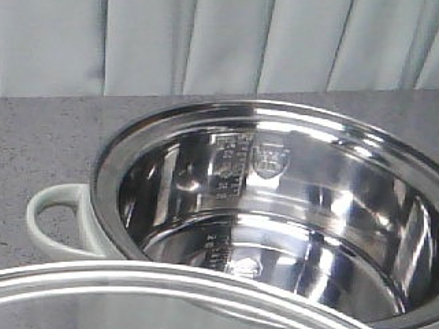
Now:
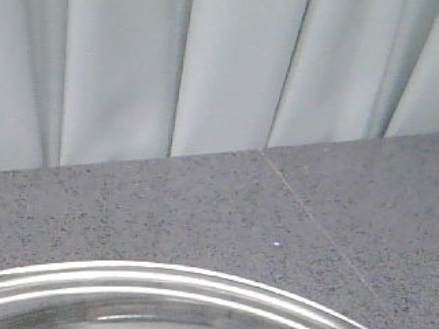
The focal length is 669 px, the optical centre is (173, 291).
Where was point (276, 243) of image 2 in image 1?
hidden
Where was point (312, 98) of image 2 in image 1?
[360, 53]
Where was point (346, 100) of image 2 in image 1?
[386, 56]
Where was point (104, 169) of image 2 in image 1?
[213, 96]
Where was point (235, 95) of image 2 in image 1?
[306, 47]
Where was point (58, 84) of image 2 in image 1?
[188, 34]
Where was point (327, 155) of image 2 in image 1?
[371, 96]
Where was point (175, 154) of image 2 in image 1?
[260, 91]
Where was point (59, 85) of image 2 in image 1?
[189, 35]
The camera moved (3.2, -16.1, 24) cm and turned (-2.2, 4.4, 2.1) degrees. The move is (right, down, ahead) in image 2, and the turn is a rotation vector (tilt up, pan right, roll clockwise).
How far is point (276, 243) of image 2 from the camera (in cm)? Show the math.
In image 1: hidden, so can't triangulate
Depth by eye ≈ 49.9 cm
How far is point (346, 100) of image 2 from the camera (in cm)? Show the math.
In image 1: (386, 56)
Lens distortion: small
Corrected for the turn = (386, 56) rotated by (2.2, -4.4, -2.1) degrees = (324, 25)
Parallax in y = 25 − 100 = -75 px
Pixels from centre = 25 − 291 = -266 px
Depth = (focal length × move down − pixels from centre × move ahead) / parallax = (669 × (-16.1) − (-266) × 24) / (-75) = (-10770.9 − (-6384)) / (-75) = -4386.9 / (-75) = 58.5 cm
